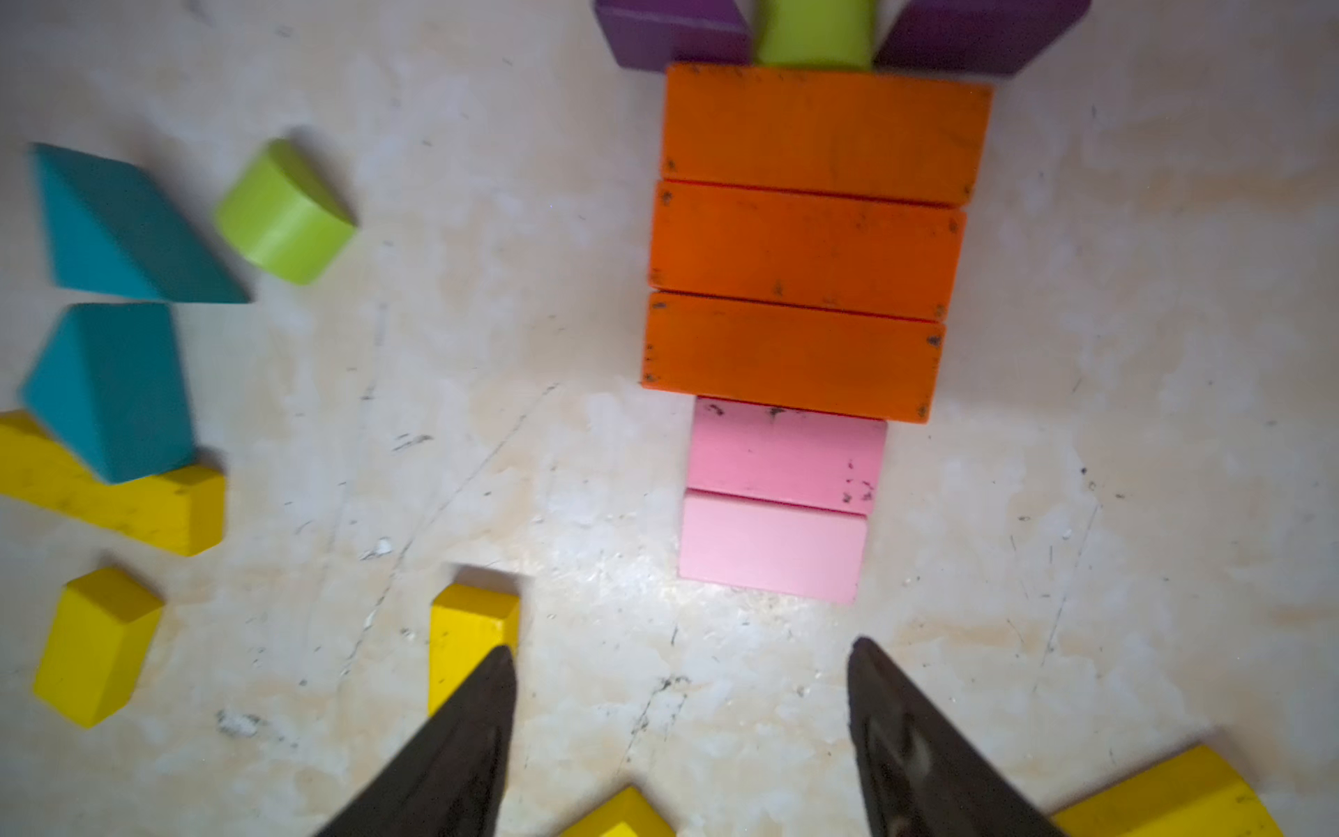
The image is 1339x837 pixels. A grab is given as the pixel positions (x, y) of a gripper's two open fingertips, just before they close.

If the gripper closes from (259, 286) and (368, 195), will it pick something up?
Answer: Yes

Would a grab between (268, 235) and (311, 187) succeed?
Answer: No

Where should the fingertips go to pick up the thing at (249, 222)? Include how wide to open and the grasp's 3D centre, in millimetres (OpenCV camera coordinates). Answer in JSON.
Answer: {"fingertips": [[252, 266], [330, 156]], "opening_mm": 48, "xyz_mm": [-133, -65, 164]}

